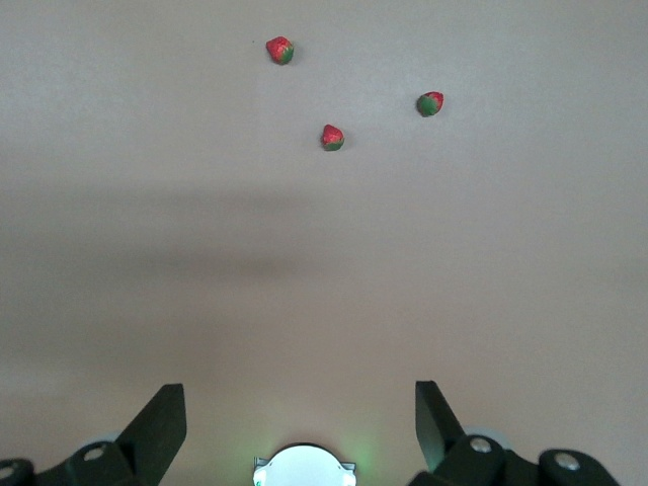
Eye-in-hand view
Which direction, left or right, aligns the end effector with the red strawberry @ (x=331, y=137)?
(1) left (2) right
2
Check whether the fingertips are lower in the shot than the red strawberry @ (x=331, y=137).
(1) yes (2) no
1
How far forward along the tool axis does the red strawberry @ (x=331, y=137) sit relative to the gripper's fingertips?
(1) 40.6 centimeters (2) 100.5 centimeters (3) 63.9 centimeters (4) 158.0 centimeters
1
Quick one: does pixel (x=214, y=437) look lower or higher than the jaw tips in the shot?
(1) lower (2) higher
1
